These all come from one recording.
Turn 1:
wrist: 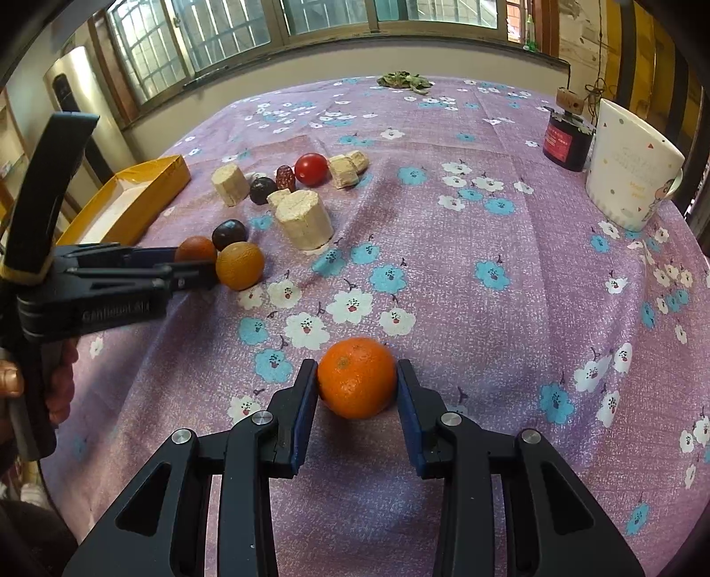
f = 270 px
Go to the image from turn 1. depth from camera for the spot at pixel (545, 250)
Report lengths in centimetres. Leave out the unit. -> 15.3
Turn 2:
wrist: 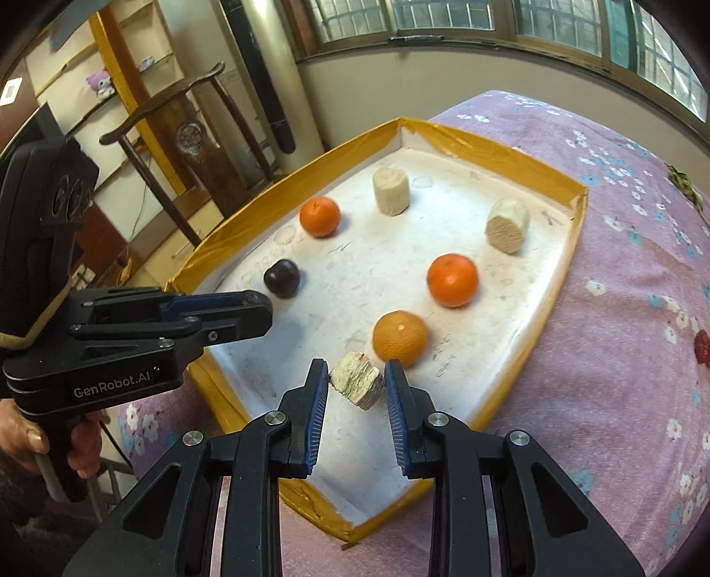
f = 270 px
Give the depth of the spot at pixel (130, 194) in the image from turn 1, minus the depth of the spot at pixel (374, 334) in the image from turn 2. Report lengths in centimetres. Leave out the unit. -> 18.6
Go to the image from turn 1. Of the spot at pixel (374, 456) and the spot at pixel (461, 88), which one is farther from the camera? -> spot at pixel (461, 88)
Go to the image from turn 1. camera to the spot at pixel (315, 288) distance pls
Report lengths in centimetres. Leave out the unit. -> 16.3
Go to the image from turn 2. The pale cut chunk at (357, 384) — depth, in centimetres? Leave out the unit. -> 11.3
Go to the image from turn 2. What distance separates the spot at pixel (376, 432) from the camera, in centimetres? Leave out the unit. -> 14.0
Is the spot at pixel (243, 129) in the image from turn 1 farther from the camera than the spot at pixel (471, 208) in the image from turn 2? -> yes
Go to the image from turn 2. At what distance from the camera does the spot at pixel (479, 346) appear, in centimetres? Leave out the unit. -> 15.5
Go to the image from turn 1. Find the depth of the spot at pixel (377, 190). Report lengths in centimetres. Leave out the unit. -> 20.0
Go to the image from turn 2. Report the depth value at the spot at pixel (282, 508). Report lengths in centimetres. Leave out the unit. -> 12.1
